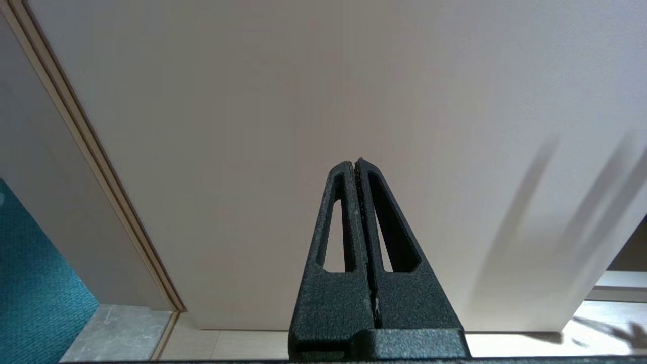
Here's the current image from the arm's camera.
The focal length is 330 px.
| depth at the spot at pixel (x=339, y=22) | 0.43 meters |
| depth at the spot at pixel (x=558, y=298) | 0.75 meters |
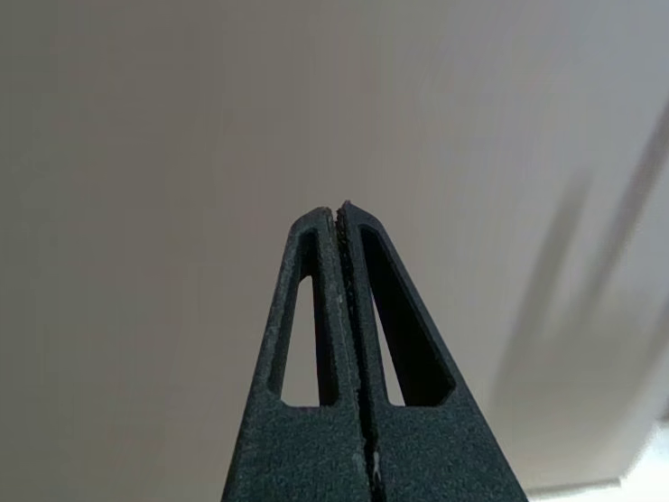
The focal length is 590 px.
| depth at the spot at pixel (x=159, y=379) | 0.64 meters |
| depth at the spot at pixel (x=264, y=241) | 0.56 meters |
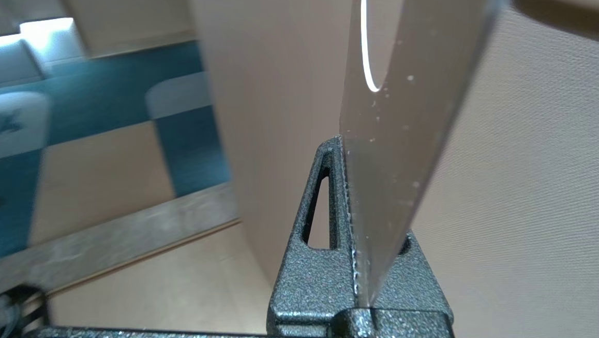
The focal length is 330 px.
| depth at the spot at pixel (x=242, y=278) | 1.14 meters |
| depth at the spot at pixel (x=256, y=22) | 0.44 meters |
